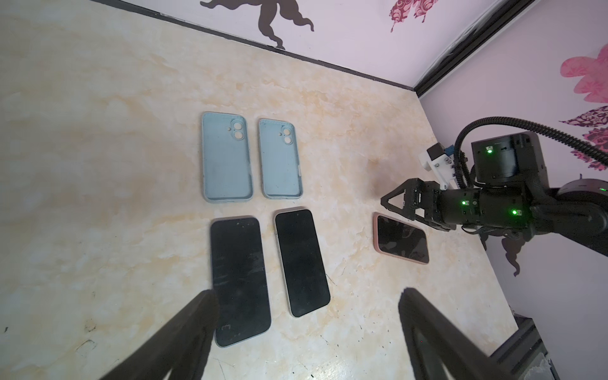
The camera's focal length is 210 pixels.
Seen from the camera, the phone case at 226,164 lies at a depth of 34.9 centimeters.
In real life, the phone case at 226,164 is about 15.2 centimeters long.
